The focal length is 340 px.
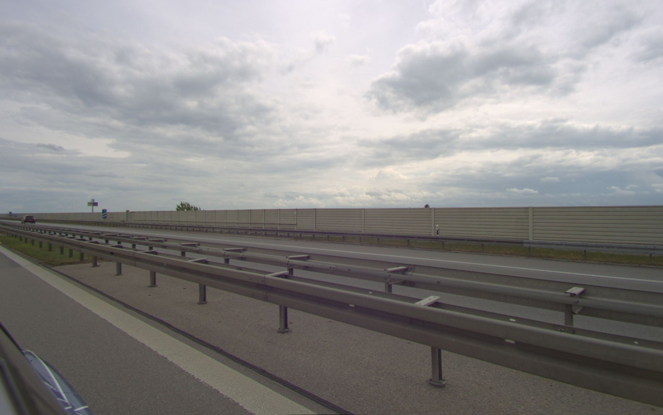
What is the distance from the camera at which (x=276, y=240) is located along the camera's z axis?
25697 mm

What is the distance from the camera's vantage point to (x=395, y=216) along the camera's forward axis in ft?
70.9

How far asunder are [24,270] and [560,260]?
1837cm

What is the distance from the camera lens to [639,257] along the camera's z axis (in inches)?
529

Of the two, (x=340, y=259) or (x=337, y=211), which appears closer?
(x=340, y=259)

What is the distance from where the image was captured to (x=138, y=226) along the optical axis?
44.5m

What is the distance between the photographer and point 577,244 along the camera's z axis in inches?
546

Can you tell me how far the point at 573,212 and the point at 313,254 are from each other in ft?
38.9

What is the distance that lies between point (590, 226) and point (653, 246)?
2802mm

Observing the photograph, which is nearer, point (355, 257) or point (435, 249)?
point (355, 257)

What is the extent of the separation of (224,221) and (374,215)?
17085 millimetres

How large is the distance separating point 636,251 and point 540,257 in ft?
10.3

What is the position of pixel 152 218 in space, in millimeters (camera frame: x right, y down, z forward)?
(-22870, 1584, 45179)

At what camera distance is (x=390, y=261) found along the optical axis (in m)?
12.4

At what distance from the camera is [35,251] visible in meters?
14.1

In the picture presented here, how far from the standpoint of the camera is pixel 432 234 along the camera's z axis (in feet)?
65.6

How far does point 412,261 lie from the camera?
40.9 feet

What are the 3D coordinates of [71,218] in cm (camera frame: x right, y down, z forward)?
(-5490, 262, 7427)

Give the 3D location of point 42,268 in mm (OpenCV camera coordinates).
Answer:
(-7846, 1657, 9535)

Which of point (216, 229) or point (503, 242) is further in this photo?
point (216, 229)

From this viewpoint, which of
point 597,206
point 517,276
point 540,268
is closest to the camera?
point 517,276

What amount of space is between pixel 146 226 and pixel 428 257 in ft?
129

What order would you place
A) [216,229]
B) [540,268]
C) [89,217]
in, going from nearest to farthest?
1. [540,268]
2. [216,229]
3. [89,217]
